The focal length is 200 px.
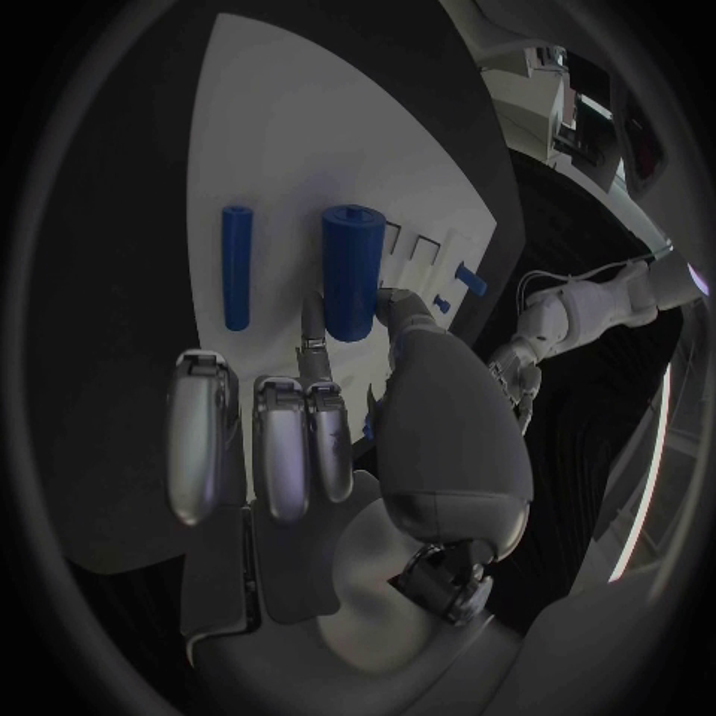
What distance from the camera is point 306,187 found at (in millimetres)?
92

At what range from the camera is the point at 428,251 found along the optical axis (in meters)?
0.159

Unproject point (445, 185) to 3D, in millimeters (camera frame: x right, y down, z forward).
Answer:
(85, -127, 150)

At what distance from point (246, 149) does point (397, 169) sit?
9.9 cm

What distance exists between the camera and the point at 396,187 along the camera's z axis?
0.123 metres

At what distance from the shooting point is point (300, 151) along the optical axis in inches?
3.11

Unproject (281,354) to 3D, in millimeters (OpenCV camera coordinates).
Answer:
(-55, -1, 148)

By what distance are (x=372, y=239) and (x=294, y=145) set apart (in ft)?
0.183

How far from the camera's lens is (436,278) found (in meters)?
0.216

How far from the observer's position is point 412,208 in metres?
0.143

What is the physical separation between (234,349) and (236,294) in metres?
0.042

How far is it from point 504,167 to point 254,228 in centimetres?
34.7

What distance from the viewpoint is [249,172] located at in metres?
0.071

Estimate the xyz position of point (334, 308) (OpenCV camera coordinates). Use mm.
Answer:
(-11, -23, 117)

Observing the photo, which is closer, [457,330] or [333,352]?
[333,352]

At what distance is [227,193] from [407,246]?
0.127m

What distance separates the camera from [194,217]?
6.6cm

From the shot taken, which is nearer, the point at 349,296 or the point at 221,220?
the point at 221,220

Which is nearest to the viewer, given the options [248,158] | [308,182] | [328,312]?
[248,158]

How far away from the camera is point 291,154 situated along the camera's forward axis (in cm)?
7.8

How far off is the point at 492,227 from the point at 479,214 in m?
0.080

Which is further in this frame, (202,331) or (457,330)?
(457,330)

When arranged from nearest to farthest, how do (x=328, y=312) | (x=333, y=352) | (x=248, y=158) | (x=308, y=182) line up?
(x=248, y=158), (x=308, y=182), (x=328, y=312), (x=333, y=352)
